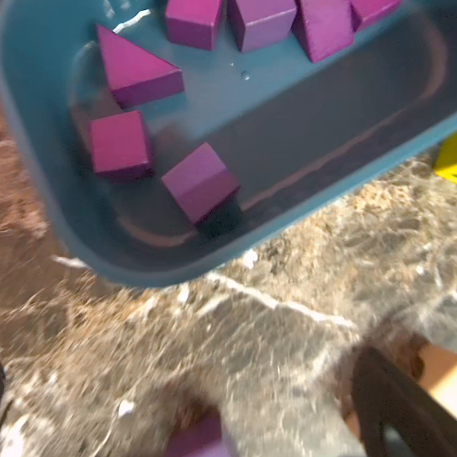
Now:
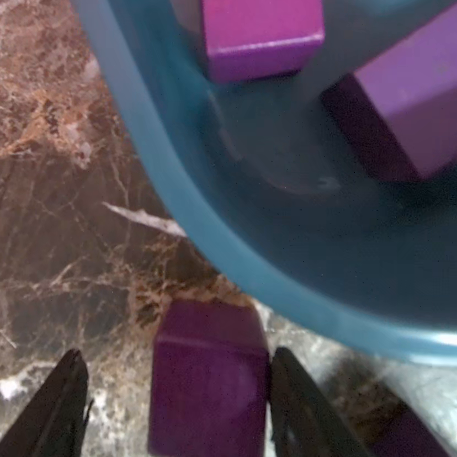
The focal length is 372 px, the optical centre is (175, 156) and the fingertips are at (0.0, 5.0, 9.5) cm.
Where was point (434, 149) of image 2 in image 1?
[197, 210]
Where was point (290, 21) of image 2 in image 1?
[132, 155]
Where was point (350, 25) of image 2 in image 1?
[173, 152]
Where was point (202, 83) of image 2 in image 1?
[104, 184]
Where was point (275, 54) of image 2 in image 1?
[127, 171]
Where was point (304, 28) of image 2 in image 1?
[139, 158]
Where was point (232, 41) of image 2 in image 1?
[106, 165]
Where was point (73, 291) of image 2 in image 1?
[35, 311]
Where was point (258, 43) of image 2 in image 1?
[118, 166]
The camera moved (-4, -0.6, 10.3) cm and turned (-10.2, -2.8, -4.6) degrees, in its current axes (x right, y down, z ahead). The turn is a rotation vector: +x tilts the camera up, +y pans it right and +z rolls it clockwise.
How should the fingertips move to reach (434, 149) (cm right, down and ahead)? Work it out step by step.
In image 1: (197, 210)
Lens distortion: small
Without the rotation = (197, 210) rotated by (10.2, 2.8, 4.6) degrees = (213, 146)
Parallax in x = 213 − 434 = -221 px
Pixels from centre = 213 − 175 = 38 px
Depth = (focal length × move right − pixels from centre × move ahead) / parallax = (372 × (-4) − 38 × 10.3) / (-221) = (-1488 − 391.4) / (-221) = -1879.4 / (-221) = 8.5 cm
Right of the camera = (x − centre x) × depth / focal length = (434 − 175) × 8.5 / 372 = 5.9 cm
Down from the camera = (y − centre y) × depth / focal length = (149 − 156) × 8.5 / 372 = -0.2 cm
Offset = (right, down, depth) − fingertips = (5.9, -0.2, 8.5) − (0.0, 5.0, 9.5) = (5.9, -5.2, -1.0) cm
Would the fingertips close on that exact spot? no
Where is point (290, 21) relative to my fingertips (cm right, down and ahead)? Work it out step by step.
In image 1: (132, 155)
Lens distortion: small
Without the rotation = (132, 155) rotated by (10.2, 2.8, 4.6) degrees = (153, 85)
Parallax in x = 153 − 290 = -137 px
Pixels from centre = 153 − 175 = -22 px
Depth = (focal length × move right − pixels from centre × move ahead) / parallax = (372 × (-4) − (-22) × 10.3) / (-137) = (-1488 − (-226.6)) / (-137) = -1261.4 / (-137) = 9.2 cm
Right of the camera ≈ 2.8 cm
Down from the camera ≈ -3.1 cm
Offset = (right, down, depth) − fingertips = (2.8, -3.1, 9.2) − (0.0, 5.0, 9.5) = (2.8, -8.1, -0.3) cm
Would the fingertips close on that exact spot? no
